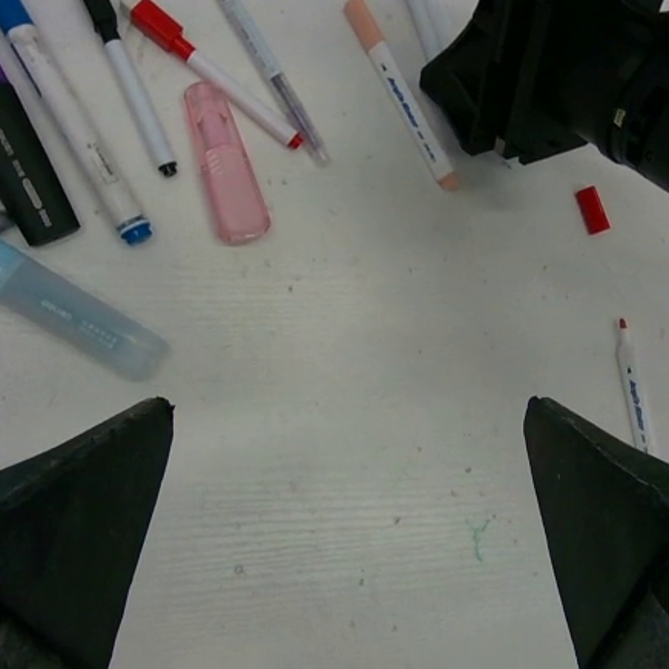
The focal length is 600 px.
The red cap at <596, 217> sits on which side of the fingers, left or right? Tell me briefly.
Going by the photo, right.
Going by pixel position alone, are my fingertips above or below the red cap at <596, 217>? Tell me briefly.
In the image, the fingertips are below the red cap at <596, 217>.
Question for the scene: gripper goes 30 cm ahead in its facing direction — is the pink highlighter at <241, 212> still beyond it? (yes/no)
no
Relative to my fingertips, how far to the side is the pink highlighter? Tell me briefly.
6.5 cm left, more or less.
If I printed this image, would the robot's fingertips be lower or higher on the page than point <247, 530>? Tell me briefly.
In the image, the robot's fingertips appear higher than point <247, 530>.
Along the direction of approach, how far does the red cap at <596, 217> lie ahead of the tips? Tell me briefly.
Around 22.1 cm forward.
